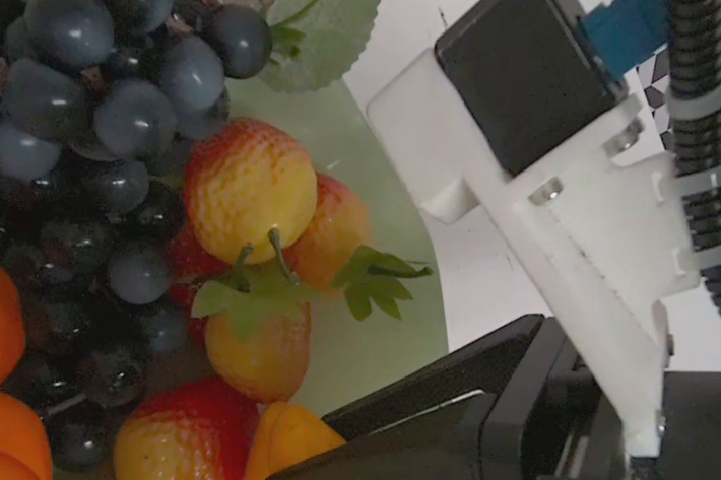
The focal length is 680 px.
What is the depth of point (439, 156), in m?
0.142
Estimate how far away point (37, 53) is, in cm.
15.2
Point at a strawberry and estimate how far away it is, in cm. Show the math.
Location: (251, 175)
Opposite edges: (250, 119), (250, 263)
Apparent span = 263 − 119 = 144 px
Physical span ≈ 4.0 cm
Distance = focal length × physical span ÷ apparent span = 680 × 4.0 ÷ 144 = 18.9 cm
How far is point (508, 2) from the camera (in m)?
0.130
